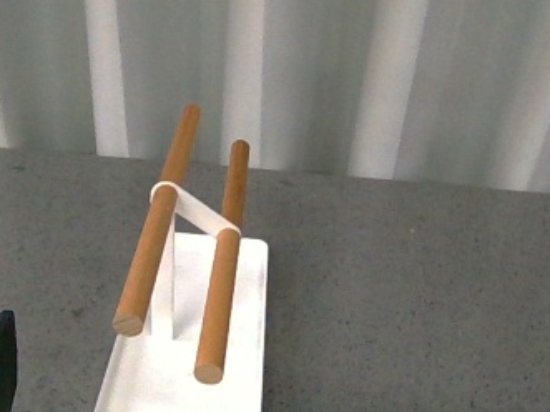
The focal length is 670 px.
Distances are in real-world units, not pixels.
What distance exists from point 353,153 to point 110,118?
10.37 inches

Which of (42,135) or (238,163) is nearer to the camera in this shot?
(238,163)

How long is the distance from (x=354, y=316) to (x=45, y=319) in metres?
0.242

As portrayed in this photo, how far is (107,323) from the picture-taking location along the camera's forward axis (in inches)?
19.72

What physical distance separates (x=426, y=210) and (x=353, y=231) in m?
0.097

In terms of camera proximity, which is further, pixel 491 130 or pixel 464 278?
pixel 491 130

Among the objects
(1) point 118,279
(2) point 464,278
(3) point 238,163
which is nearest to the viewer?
(3) point 238,163

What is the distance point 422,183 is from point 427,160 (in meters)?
0.026

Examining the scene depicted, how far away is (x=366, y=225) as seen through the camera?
658 mm

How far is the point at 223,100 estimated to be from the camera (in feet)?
2.267

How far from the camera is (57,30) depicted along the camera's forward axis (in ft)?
2.169

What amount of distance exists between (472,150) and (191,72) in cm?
31.8

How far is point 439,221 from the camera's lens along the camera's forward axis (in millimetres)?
677

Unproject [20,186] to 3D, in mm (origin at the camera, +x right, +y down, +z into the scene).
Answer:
(-260, -19, 658)

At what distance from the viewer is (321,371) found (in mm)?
483

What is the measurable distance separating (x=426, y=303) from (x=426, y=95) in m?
0.225

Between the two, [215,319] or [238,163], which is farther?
[238,163]

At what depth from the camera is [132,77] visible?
661mm

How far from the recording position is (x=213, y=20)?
2.122 feet

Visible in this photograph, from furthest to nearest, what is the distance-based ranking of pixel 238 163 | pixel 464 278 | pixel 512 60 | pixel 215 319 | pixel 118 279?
pixel 512 60 > pixel 464 278 > pixel 118 279 > pixel 238 163 > pixel 215 319

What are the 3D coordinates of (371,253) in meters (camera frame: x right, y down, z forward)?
(0.087, 0.043, 0.616)

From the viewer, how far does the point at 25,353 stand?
1.524 feet

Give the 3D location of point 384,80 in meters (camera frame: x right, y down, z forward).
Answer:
(0.107, -0.124, 0.666)
